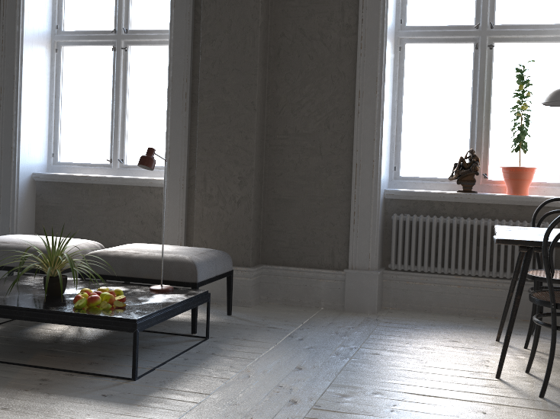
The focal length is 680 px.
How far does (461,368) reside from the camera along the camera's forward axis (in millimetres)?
3624

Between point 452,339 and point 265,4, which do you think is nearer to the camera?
point 452,339

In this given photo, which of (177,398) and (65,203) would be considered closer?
(177,398)

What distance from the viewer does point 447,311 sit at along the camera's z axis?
498 centimetres

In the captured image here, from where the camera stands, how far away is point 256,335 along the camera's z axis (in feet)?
13.8

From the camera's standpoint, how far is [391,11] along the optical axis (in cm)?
496

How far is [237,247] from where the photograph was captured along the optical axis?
505 centimetres

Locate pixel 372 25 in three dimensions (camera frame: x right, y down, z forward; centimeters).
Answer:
(67, -134, 482)

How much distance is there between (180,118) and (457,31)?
2.24 metres

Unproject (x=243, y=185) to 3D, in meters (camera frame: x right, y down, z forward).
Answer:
(-0.27, -0.18, 5.01)

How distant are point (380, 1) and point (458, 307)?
7.59 feet

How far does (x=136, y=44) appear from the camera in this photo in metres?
5.89

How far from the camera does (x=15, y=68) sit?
19.0 ft

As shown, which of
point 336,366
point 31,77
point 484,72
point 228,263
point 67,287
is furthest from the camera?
point 31,77

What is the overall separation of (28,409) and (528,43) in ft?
13.4

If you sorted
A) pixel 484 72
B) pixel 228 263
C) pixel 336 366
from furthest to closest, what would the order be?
pixel 484 72 > pixel 228 263 > pixel 336 366

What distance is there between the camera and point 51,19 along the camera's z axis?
20.0 ft

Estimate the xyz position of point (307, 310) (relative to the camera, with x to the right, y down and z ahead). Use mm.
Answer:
(206, 737, 4972)

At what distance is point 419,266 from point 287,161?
1.26m

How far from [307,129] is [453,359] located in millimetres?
2076

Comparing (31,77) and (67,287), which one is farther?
(31,77)

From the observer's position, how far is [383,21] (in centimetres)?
480

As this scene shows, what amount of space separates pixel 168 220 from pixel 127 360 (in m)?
1.92
